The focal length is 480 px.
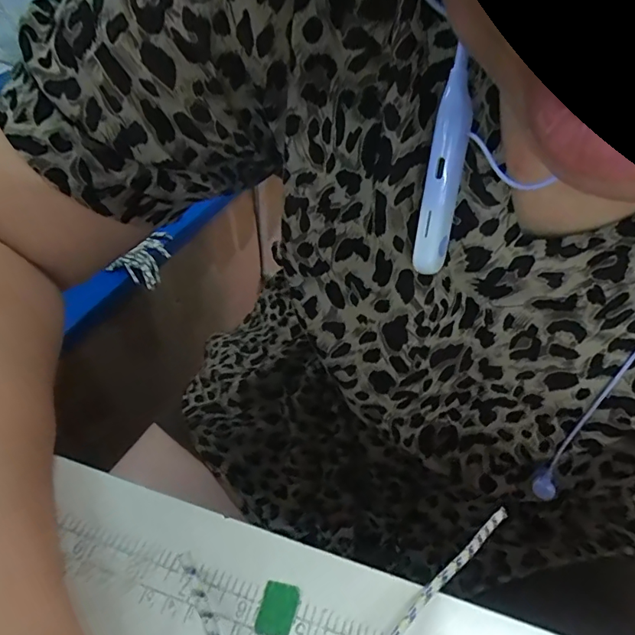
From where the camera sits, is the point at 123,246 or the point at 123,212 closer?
the point at 123,212

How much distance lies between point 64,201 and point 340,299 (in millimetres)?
152

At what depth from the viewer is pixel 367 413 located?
313 mm

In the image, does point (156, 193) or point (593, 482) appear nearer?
point (156, 193)

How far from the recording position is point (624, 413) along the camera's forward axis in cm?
25.1

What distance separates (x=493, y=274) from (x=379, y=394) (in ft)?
0.321

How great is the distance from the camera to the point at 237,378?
0.443 meters

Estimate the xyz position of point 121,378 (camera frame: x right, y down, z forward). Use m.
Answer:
(-0.256, 0.079, 0.626)

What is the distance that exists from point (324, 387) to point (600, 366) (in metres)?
0.218

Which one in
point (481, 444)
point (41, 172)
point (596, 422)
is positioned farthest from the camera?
point (481, 444)

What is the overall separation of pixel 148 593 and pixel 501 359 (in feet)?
0.686

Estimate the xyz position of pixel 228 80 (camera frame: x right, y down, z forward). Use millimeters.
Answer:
(-41, -108, 218)

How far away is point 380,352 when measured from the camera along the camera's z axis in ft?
0.913

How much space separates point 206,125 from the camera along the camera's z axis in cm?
22.6

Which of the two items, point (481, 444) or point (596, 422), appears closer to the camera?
point (596, 422)

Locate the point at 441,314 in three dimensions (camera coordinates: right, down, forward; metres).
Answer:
(0.068, -0.001, 0.263)

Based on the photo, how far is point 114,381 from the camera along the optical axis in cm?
61.9

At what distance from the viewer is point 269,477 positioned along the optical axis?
43.0cm

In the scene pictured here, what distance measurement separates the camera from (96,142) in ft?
0.743

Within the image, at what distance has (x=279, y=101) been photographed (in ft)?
0.733

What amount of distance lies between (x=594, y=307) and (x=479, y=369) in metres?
0.077

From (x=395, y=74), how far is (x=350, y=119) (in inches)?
1.26

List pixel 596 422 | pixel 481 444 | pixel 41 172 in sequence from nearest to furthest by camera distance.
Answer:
pixel 41 172 → pixel 596 422 → pixel 481 444
